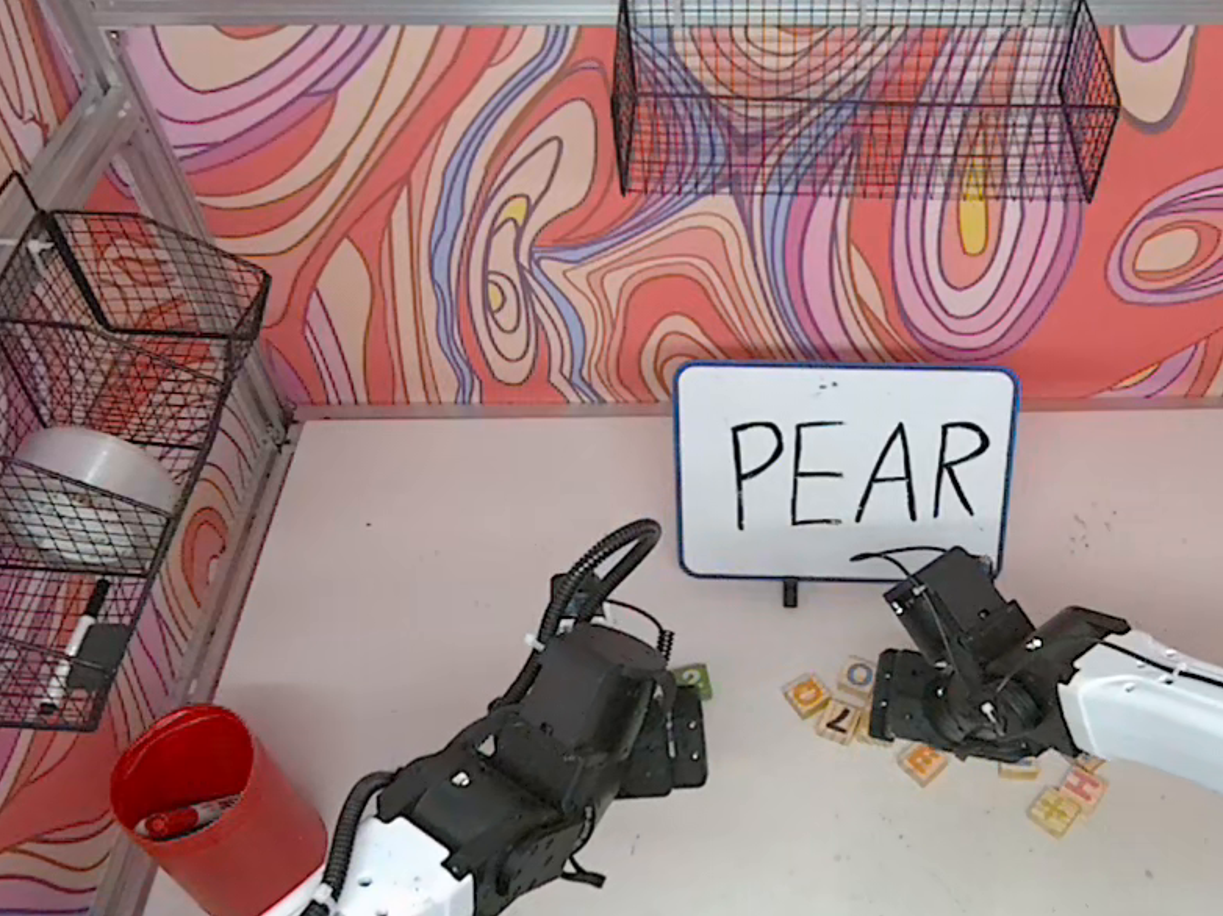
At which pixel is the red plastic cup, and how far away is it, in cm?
(193, 785), 80.4 cm
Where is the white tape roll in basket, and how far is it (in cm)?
(119, 497), 71.3 cm
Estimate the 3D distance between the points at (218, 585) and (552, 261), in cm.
46.2
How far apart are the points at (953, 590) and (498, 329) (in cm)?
65.1
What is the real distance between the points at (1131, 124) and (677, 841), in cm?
73.7
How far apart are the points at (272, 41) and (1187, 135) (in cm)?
79.4
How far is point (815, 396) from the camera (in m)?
0.99
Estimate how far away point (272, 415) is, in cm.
123.0
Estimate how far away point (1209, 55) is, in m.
0.98
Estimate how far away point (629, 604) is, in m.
0.71
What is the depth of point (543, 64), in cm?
97.9
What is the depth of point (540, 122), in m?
1.02
